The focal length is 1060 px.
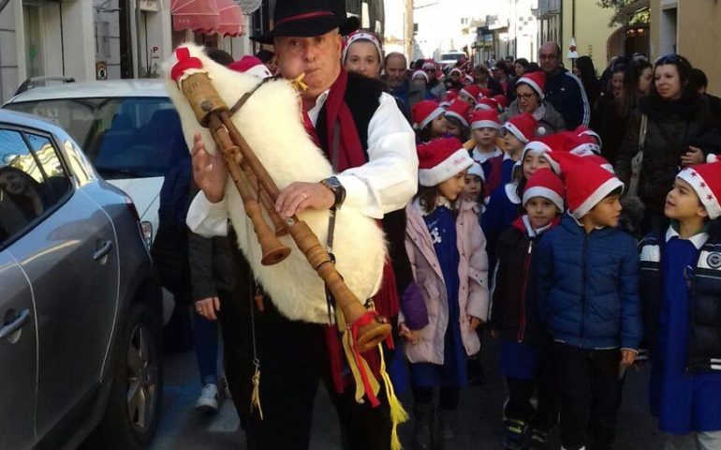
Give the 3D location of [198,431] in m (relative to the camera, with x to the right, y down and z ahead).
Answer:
(-0.87, 1.11, 5.71)

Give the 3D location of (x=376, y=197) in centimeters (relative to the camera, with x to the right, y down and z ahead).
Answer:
(5, -8, 294)

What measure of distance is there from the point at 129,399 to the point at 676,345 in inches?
99.7

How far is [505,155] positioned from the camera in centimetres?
763

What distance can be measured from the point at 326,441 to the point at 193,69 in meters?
3.01

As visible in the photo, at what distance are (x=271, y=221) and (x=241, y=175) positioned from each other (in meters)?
0.15

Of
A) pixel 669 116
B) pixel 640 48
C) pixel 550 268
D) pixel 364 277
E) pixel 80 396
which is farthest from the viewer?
pixel 640 48

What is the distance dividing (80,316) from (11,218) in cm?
49

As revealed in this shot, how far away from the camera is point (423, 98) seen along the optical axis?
38.1ft

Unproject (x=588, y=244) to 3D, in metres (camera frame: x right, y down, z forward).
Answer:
(1.05, 0.09, 4.88)

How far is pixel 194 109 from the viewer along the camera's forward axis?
2920 millimetres

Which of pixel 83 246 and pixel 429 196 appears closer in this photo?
pixel 83 246

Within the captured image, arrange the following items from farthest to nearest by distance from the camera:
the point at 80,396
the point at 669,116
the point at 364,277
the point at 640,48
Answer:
the point at 640,48, the point at 669,116, the point at 80,396, the point at 364,277

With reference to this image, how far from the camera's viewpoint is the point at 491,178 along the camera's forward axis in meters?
7.65

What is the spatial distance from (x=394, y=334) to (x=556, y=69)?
24.7ft

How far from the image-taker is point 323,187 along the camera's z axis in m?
2.79

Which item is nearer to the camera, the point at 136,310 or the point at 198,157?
the point at 198,157

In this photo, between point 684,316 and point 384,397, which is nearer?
point 384,397

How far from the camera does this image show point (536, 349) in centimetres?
525

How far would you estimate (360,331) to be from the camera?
2.62 metres

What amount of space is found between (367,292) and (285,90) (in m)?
0.61

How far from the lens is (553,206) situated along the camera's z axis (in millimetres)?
5465

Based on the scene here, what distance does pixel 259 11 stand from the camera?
30656 millimetres
